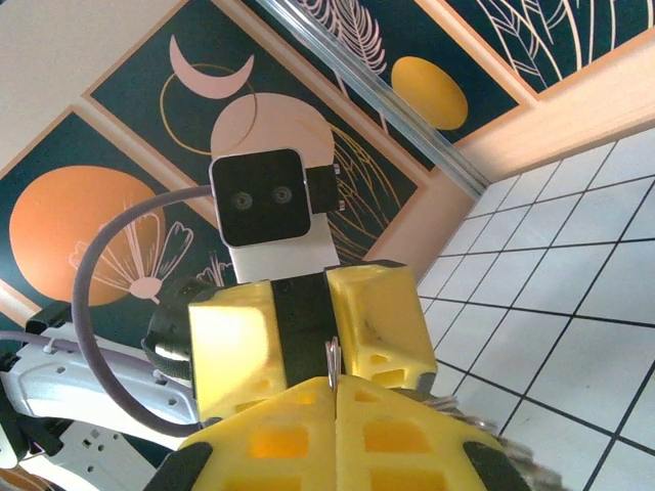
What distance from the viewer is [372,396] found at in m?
0.08

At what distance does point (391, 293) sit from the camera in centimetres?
11.4

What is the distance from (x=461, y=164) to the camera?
2.919ft

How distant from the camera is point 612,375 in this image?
33.6 centimetres

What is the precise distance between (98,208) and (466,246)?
68.9 cm

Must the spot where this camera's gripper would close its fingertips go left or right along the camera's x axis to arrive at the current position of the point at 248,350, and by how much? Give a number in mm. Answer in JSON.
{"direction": "left", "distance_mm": 22}

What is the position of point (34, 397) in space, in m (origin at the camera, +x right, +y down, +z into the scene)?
(-0.221, 0.111, 0.302)

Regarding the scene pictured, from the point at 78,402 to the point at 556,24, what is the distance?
0.67 m

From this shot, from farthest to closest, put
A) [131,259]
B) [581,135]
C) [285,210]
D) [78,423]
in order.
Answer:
[131,259] > [581,135] > [78,423] > [285,210]

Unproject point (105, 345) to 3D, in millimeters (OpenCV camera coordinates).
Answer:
(-190, 82, 344)

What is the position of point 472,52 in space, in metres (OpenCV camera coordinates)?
(0.234, -0.318, 0.646)

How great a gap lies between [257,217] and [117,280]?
674 millimetres

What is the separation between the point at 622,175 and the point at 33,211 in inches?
36.66

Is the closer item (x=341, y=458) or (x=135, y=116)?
(x=341, y=458)

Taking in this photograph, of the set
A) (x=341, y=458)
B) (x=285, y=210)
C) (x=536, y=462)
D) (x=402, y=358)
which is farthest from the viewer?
(x=536, y=462)

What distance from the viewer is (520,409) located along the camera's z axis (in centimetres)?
39.1

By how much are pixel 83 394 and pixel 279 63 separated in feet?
2.44

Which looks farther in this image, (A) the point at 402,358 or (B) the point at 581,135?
(B) the point at 581,135

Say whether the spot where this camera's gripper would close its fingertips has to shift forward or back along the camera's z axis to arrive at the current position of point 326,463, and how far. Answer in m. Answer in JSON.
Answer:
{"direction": "back", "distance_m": 0.035}

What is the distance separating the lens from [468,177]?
89.3 cm

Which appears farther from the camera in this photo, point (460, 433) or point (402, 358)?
point (402, 358)

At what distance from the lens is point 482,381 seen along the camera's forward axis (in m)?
0.46

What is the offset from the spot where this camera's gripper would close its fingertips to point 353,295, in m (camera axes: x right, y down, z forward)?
(0.005, -0.023, 0.012)

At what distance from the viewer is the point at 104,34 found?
76.8 cm

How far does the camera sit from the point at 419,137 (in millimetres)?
880

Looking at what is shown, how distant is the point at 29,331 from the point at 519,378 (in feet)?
1.52

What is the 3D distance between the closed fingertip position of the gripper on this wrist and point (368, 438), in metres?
0.03
